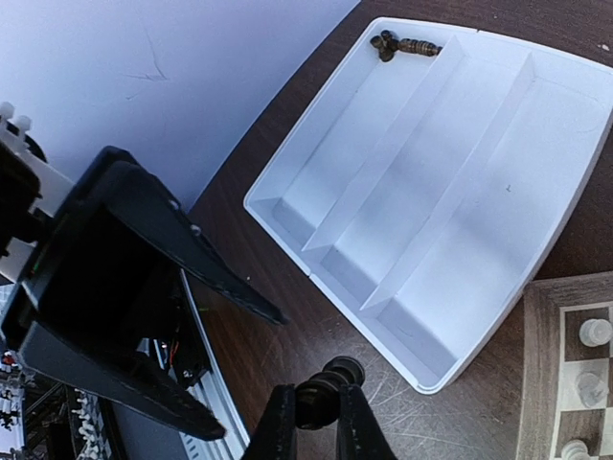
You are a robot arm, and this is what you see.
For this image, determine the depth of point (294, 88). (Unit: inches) 17.2
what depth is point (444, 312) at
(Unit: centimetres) 22.1
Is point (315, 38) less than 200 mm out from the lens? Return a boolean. false
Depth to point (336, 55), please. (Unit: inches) 16.0
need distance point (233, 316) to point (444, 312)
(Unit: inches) 9.5
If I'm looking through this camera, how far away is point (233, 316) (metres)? 0.365
